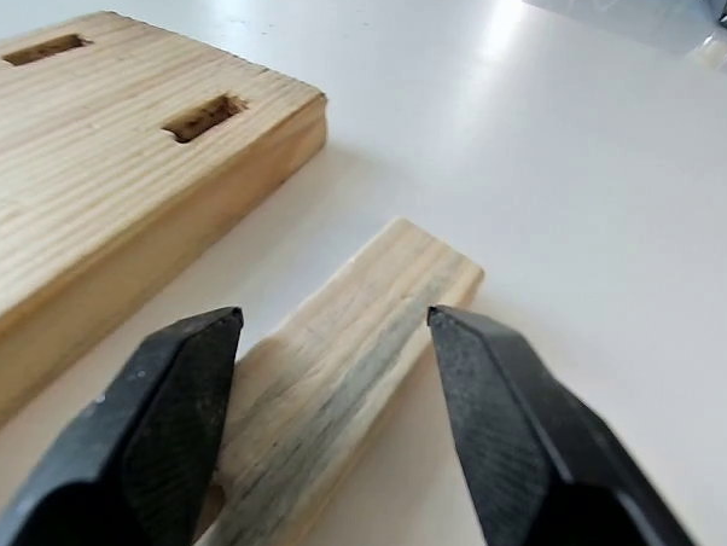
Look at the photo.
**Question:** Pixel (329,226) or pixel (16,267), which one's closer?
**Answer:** Pixel (16,267)

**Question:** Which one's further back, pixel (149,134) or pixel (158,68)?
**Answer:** Pixel (158,68)

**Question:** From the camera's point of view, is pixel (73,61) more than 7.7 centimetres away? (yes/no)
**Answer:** Yes

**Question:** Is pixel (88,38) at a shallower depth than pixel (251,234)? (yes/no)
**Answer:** No

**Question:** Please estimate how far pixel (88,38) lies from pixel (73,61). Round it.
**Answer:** 2 centimetres

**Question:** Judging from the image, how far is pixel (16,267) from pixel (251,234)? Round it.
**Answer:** 7 centimetres

